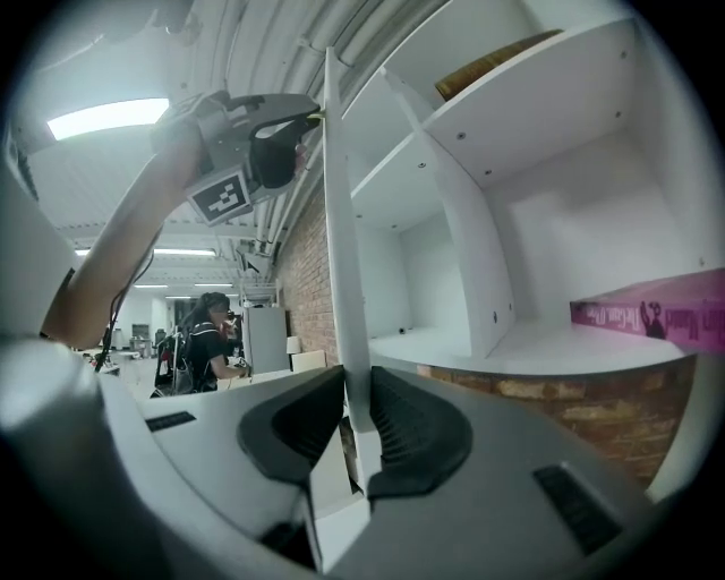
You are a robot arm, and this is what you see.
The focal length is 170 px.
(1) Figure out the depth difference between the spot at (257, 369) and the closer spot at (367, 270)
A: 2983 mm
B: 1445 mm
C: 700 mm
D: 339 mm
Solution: B
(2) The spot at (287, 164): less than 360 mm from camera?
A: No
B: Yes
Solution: B
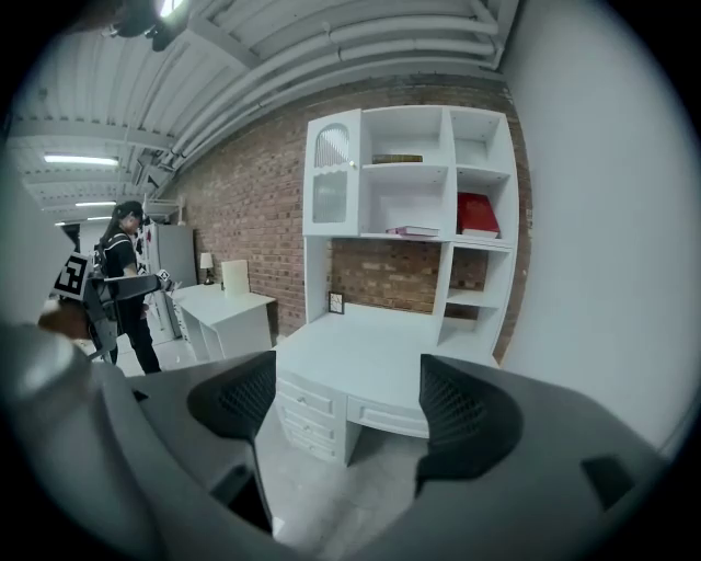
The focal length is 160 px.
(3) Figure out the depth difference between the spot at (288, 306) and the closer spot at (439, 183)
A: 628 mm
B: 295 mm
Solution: A
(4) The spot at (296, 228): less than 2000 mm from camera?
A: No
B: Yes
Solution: B
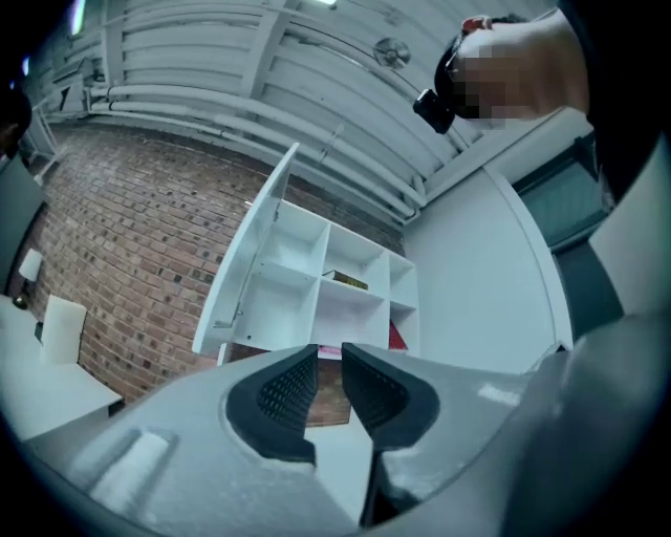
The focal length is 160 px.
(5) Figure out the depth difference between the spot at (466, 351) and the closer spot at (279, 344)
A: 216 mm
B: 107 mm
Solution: B
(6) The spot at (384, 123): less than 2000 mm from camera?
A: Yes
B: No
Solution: A
